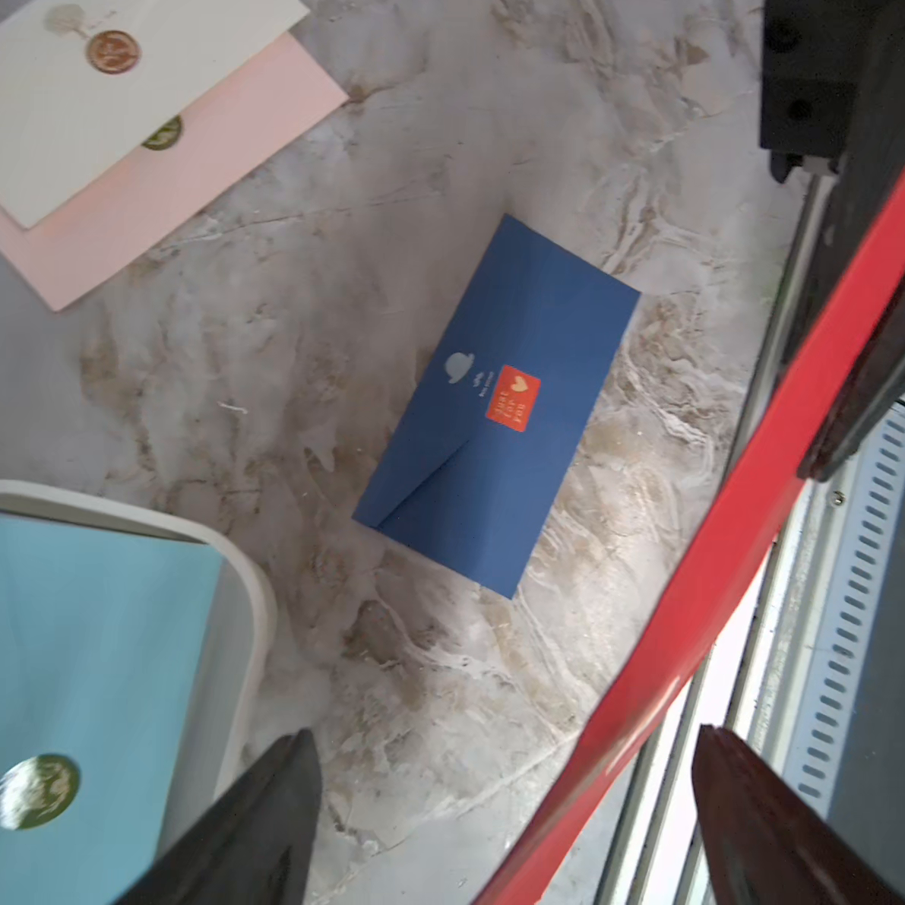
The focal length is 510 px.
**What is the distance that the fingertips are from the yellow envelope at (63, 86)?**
43.8 centimeters

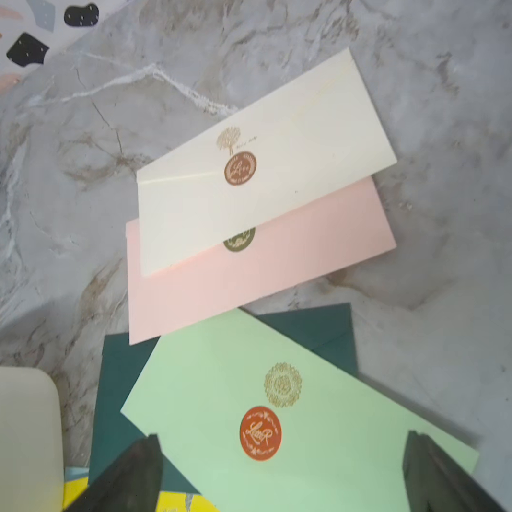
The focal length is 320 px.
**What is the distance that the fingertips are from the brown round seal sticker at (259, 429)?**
13.3 centimeters

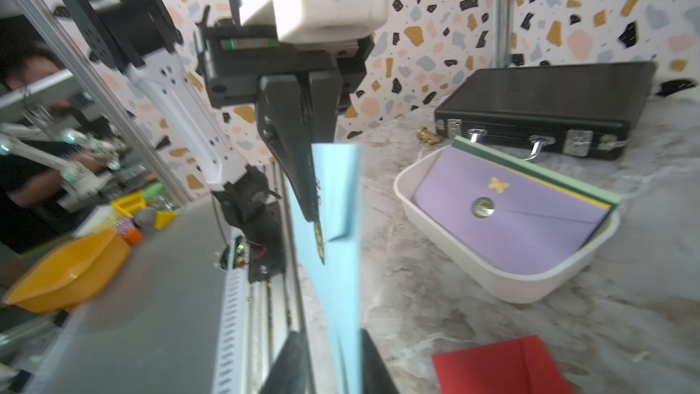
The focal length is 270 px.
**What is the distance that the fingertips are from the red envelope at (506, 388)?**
26.5 centimeters

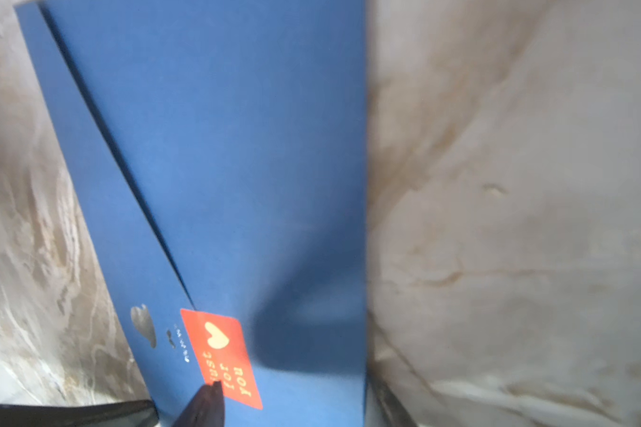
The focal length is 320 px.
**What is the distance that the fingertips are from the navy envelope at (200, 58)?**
9.1 centimeters

